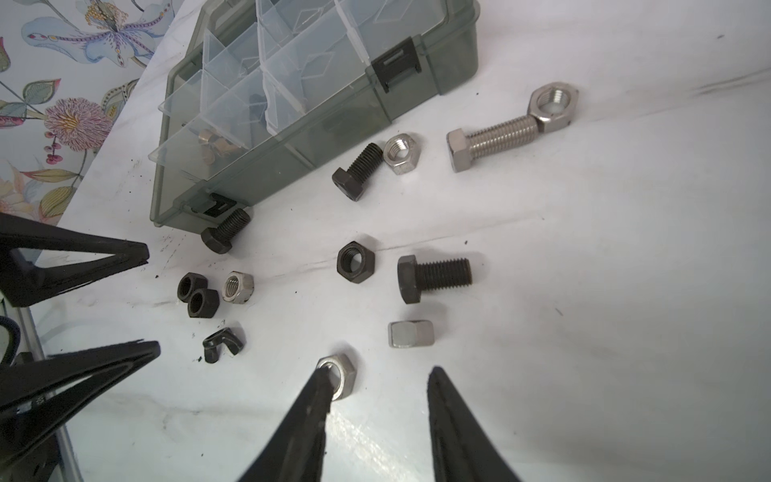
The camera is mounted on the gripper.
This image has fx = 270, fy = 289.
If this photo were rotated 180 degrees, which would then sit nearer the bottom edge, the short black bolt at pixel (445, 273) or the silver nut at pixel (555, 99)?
The silver nut.
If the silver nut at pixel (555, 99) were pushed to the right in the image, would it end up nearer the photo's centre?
No.
